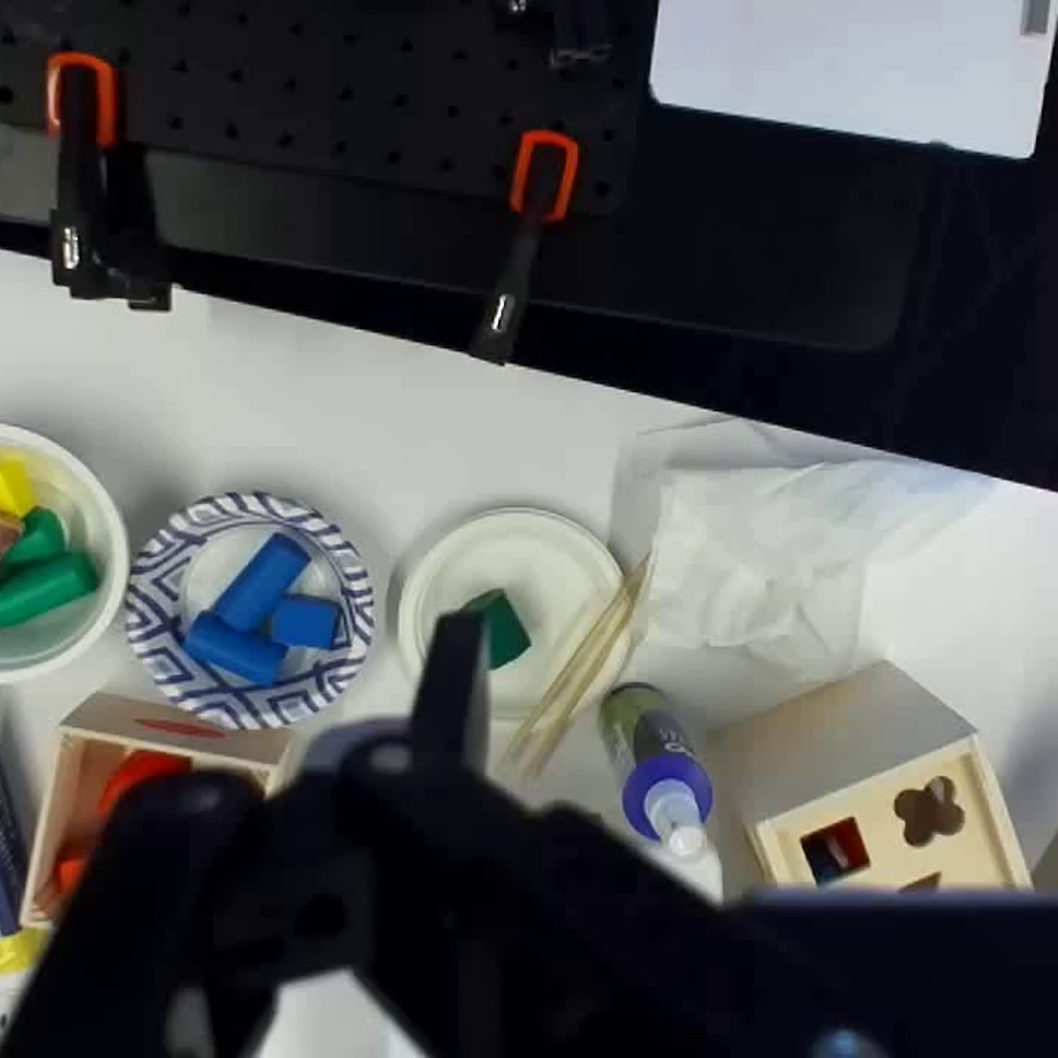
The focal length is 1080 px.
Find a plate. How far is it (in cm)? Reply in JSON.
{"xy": [196, 553], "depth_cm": 66.9}
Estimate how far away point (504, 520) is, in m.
0.713
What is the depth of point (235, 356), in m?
0.679
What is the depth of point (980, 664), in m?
0.790
